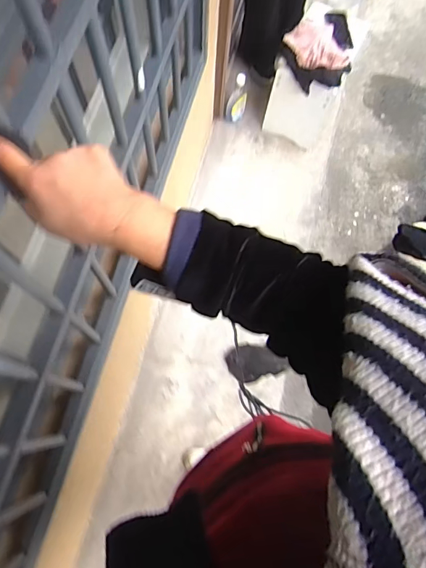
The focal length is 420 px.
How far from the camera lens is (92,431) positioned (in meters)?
1.41

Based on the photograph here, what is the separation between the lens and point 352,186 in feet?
6.32

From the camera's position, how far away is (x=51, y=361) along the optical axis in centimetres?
64.5

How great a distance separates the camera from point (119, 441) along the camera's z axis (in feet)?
4.66

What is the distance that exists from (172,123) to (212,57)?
1.608 feet

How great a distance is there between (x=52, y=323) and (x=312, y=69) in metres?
1.27

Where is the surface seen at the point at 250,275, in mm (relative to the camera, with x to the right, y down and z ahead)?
(35, -8, 387)

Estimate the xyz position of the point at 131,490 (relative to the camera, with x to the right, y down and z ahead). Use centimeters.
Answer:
(-26.9, 68.0, 139.2)

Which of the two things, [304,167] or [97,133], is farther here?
[304,167]

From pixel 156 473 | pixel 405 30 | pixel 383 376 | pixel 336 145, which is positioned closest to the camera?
pixel 383 376

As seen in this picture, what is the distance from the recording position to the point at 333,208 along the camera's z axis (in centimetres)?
190.5

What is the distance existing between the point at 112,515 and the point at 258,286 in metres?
1.27

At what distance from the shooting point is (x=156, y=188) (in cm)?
108.2

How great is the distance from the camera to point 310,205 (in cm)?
169.4

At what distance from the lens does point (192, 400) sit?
1.47 metres

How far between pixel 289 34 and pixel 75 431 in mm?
1410

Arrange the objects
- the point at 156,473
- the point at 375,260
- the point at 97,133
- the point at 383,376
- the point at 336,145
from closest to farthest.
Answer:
the point at 383,376
the point at 375,260
the point at 97,133
the point at 156,473
the point at 336,145

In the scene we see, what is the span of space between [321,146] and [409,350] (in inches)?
66.81

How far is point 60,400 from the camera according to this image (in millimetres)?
917

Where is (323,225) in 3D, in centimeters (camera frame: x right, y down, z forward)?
(47.1, -24.8, 179.6)

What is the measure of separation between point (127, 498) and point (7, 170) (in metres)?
1.29

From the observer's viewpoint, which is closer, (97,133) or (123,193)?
(123,193)

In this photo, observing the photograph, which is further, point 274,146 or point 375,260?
point 274,146
